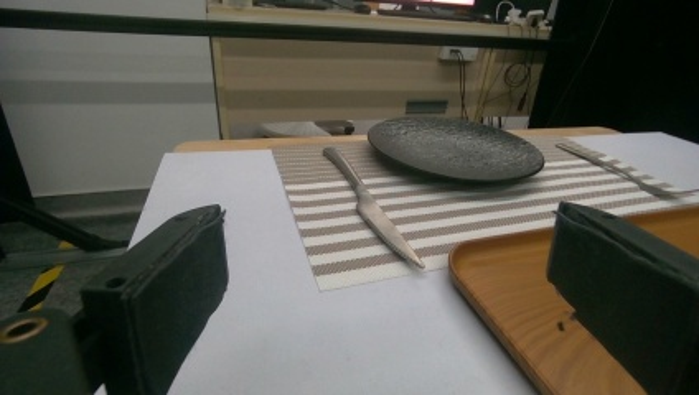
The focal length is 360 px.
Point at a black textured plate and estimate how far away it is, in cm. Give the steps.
Pixel: (457, 148)
Endpoints: (372, 130), (541, 167)
Size in the image = √((541 − 372)² + (167 − 130)²) = 173 px
Real size ≈ 19.9 cm
Distance = focal length × real size / size in the image = 360 × 19.9 / 173 = 41.4 cm
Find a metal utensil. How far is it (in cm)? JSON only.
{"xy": [376, 219], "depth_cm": 30.6}
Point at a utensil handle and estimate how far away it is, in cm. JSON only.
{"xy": [330, 152], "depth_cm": 42.3}
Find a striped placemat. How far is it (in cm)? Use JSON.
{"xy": [442, 211], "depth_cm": 32.9}
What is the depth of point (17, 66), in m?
1.099
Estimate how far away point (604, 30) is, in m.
1.291
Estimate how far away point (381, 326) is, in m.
0.208
